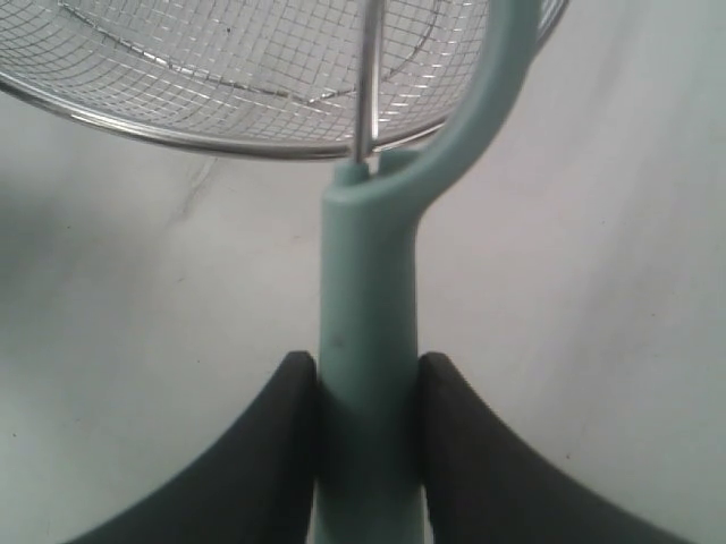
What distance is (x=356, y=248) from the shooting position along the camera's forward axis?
4.00 inches

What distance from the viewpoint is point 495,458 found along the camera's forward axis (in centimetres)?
7.7

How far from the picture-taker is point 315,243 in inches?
10.08

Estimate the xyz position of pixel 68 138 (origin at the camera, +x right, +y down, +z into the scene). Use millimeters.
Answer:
(-137, -51, 263)

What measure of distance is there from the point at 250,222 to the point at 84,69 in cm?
10.7

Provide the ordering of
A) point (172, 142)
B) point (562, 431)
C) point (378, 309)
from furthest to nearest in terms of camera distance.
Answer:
point (562, 431) → point (172, 142) → point (378, 309)

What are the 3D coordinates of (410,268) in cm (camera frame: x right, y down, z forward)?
(0.9, 0.4, 10.7)

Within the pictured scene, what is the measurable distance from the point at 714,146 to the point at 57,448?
323mm

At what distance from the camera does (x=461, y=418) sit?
0.288 ft

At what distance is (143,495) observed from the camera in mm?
247

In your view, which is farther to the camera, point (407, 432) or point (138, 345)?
point (138, 345)

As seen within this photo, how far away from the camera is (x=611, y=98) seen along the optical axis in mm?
259

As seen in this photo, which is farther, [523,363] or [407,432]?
[523,363]

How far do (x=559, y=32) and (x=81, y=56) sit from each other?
0.224 metres

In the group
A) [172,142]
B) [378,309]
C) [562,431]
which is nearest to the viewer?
[378,309]

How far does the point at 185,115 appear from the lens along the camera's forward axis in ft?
0.857

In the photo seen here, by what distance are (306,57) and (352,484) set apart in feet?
0.684

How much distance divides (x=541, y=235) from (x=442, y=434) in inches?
7.24

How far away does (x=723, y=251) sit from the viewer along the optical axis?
0.250m

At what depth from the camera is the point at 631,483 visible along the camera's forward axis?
240 millimetres

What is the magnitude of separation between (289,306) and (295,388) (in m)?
0.154

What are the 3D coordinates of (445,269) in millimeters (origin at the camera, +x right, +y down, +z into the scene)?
(38, 10, 254)

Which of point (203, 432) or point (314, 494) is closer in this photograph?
point (314, 494)
